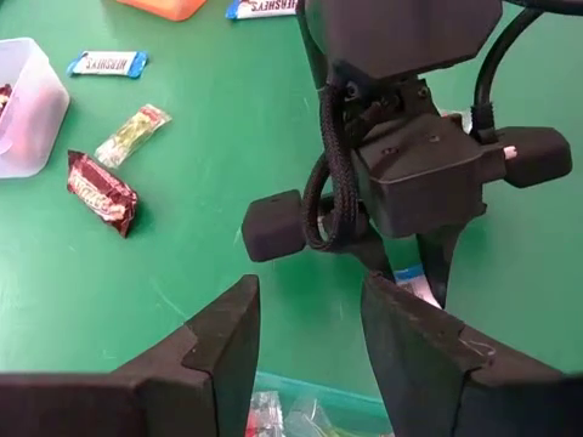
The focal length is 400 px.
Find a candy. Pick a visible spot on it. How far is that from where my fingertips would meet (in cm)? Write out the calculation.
Where the fingertips would meet: at (312, 291), depth ≈ 11.0 cm
Candy: at (106, 194), depth ≈ 33.4 cm
Forward = object depth − fingertip depth = 33.4 − 11.0 = 22.4 cm
Right of the fingertips ≈ -15.4 cm
Down from the fingertips ≈ -4.3 cm
Total distance = √(forward² + right² + down²) = √(22.4² + (-15.4)² + (-4.3)²) = 27.5 cm
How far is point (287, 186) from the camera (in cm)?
33.1
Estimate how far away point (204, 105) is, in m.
0.387
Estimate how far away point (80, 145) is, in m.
0.395
